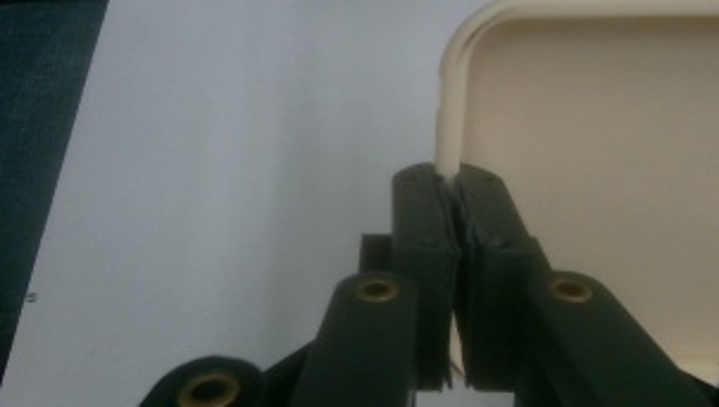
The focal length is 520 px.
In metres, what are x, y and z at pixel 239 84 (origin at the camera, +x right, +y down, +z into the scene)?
(-0.047, -0.048, 0.207)

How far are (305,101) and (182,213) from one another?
0.064m

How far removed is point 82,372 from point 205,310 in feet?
0.125

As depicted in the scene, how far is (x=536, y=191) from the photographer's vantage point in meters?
0.096

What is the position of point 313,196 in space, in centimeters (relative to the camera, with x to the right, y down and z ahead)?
(-1.7, -0.3, 19.3)

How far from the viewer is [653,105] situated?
0.086m

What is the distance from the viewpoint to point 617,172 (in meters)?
0.091

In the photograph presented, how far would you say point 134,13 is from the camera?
0.701 feet

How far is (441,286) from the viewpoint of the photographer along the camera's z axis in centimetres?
7.2

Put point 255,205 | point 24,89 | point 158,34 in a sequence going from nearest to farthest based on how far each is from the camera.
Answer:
point 255,205
point 158,34
point 24,89

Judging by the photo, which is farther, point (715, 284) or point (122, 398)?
point (122, 398)

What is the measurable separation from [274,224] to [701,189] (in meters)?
0.134

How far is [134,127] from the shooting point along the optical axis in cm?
19.5

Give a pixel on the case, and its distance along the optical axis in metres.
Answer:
(679,158), 0.088 metres

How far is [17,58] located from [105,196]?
0.379 ft

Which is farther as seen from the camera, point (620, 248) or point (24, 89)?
point (24, 89)

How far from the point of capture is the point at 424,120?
21.1 centimetres

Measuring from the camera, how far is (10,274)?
245 mm
